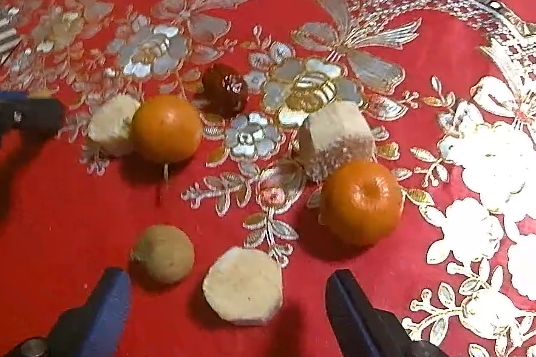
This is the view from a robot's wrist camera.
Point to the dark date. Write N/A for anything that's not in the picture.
(x=225, y=87)

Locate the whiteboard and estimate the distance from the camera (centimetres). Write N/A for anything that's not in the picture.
N/A

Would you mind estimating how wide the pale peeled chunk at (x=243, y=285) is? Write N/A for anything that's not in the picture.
3.1 cm or so.

